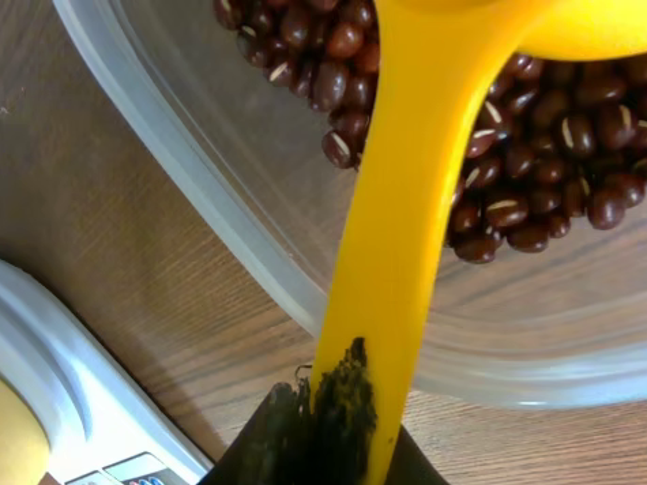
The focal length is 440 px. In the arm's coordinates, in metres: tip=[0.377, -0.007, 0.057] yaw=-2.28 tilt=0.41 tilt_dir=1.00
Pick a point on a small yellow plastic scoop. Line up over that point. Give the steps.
Small yellow plastic scoop: at (451, 40)
Where the gripper would land: (406, 265)
Offset right in the image ≈ 0.015 m
Offset up in the image ≈ 0.071 m
Image right, in the arm's axes = (cos(yaw), sin(yaw)) = (cos(-2.28), sin(-2.28)) = (-0.651, -0.759)
Image up, in the arm's axes = (-sin(yaw), cos(yaw)) = (0.759, -0.651)
Move = offset right * image right + offset up * image up = 0.015 * (-0.651, -0.759) + 0.071 * (0.759, -0.651) = (0.044, -0.058) m
New position = tip + move = (0.377, -0.007) + (0.044, -0.058) = (0.421, -0.065) m
Distance to move = sqrt(0.044^2 + (-0.058)^2) = 0.073 m
Already lined up (within 0.02 m)? 0.073 >= 0.02, so no
